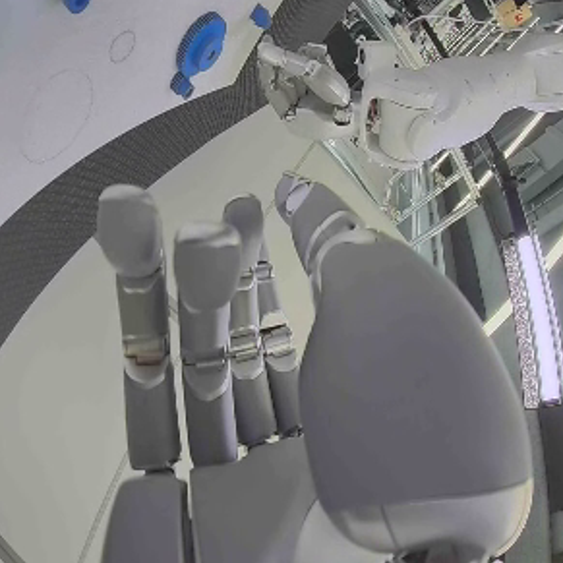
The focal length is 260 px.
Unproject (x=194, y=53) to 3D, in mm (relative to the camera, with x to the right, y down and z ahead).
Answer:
(-94, -181, 221)

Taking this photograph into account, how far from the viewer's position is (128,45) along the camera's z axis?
15.6 centimetres

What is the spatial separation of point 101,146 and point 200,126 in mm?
239

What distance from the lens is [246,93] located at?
1.639 ft

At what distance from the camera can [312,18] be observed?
1.423 ft

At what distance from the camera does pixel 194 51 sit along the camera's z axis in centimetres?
21.9

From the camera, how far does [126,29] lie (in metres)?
0.14

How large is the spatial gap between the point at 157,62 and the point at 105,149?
89mm

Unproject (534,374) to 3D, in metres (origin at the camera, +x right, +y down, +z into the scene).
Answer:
(0.576, 0.178, 0.402)

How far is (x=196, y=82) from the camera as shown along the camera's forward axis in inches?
11.69

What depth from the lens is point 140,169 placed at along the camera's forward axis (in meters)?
0.34

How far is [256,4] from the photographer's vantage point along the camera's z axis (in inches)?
10.06

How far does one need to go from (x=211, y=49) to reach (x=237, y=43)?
9.8 centimetres

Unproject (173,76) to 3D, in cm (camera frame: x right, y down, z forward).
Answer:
(-12.4, -17.6, 24.3)

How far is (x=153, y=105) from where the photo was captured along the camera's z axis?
252 millimetres

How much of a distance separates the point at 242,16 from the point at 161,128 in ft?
0.51

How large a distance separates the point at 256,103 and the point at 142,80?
468 mm
